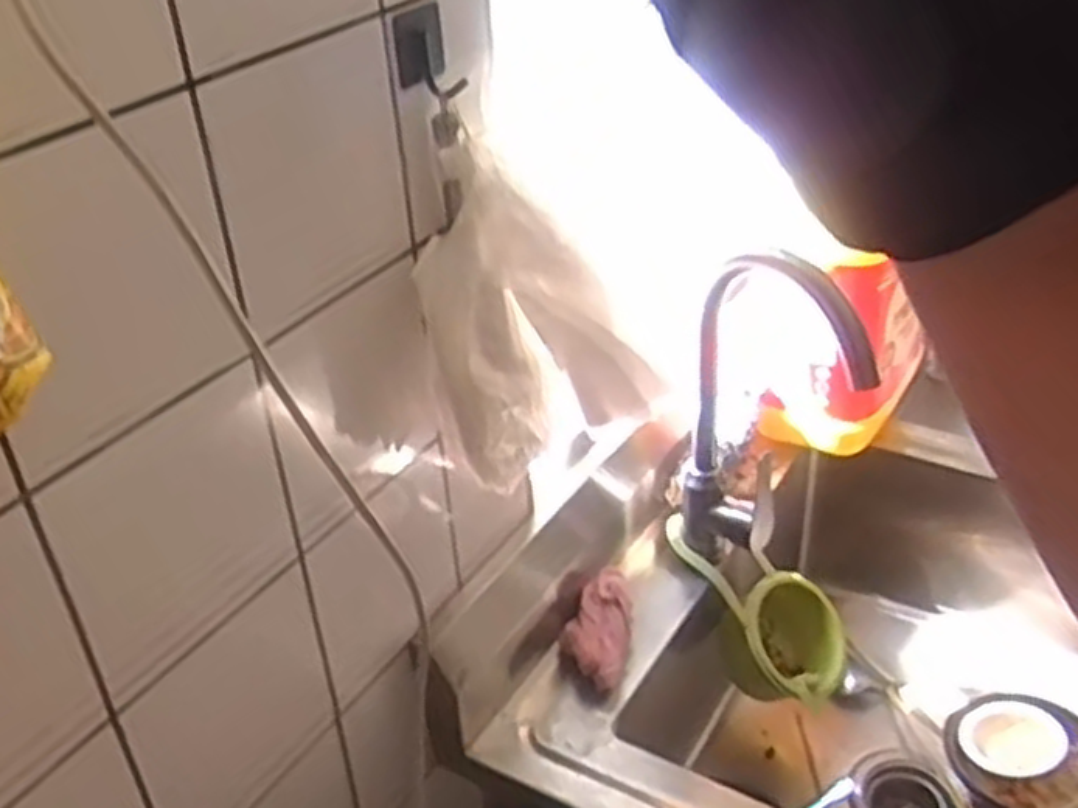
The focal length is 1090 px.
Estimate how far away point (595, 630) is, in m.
0.94
